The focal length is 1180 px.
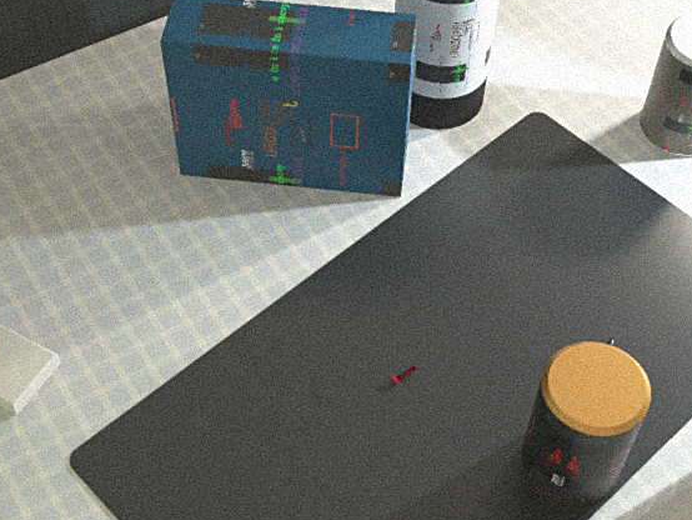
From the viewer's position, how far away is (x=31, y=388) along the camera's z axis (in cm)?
90.1

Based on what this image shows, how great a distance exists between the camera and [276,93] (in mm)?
953

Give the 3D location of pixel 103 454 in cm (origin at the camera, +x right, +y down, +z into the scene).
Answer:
(-18.2, 14.5, 87.8)

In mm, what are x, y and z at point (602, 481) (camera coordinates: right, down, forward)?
(182, 158, 833)

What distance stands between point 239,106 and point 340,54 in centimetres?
10.4

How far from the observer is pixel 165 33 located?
92.9 cm

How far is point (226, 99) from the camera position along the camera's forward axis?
966 mm

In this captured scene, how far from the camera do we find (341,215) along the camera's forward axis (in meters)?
1.023

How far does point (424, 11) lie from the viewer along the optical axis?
0.984m

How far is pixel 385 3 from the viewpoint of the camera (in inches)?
46.89

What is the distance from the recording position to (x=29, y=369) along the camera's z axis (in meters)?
0.907

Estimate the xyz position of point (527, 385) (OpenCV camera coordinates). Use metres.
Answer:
(0.142, 0.098, 0.919)

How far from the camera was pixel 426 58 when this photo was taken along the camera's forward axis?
3.349 ft
